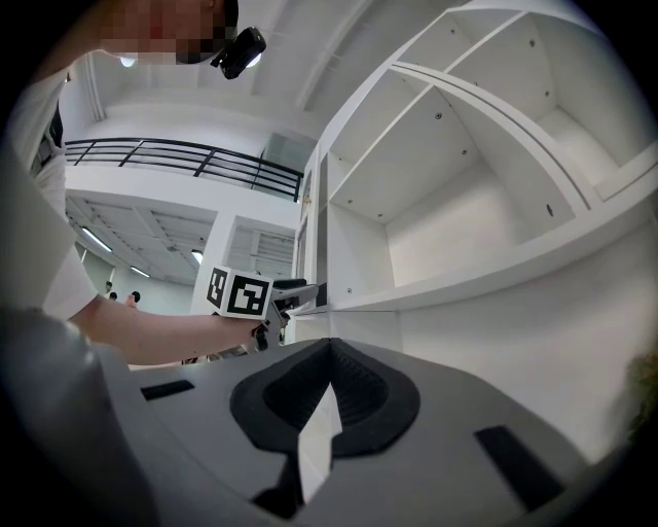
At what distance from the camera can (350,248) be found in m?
0.435

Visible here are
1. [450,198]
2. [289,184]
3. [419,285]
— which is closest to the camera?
[419,285]

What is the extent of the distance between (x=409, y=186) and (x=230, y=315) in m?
0.507

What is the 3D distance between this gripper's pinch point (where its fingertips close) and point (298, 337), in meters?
0.492

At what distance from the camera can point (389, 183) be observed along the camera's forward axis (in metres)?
0.389

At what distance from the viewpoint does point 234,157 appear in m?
2.027

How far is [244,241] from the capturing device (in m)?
2.458

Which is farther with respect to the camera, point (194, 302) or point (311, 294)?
point (194, 302)

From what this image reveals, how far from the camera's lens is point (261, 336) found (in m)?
0.238

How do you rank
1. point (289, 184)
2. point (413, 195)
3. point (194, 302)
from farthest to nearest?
point (289, 184) → point (194, 302) → point (413, 195)

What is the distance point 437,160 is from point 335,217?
12.48 inches

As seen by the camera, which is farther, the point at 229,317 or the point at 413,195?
the point at 413,195

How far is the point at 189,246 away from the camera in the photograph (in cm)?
247.9

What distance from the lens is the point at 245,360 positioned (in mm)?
70

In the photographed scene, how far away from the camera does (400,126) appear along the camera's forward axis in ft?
0.795

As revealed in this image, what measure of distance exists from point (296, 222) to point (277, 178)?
3.560 feet

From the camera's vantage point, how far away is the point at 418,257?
42.1cm

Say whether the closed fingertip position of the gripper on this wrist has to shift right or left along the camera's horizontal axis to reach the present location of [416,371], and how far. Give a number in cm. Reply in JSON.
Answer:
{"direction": "right", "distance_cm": 4.9}

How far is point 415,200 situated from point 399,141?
0.214m

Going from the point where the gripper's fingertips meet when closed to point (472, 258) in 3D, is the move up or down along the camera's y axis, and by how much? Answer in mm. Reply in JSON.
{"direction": "up", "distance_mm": 58}

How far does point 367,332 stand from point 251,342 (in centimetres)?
27.0

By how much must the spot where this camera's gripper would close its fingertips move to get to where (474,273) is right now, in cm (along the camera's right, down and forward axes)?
(14.5, -4.1, 1.0)

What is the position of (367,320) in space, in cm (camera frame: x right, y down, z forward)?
(9.5, 15.4, 38.0)

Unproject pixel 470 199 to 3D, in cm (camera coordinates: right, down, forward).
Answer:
(35.1, -15.6, 29.6)

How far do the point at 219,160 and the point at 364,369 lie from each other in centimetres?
296.1

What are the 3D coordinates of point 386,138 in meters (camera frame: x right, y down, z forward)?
(0.119, -0.264, 0.272)

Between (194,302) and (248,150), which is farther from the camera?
(248,150)
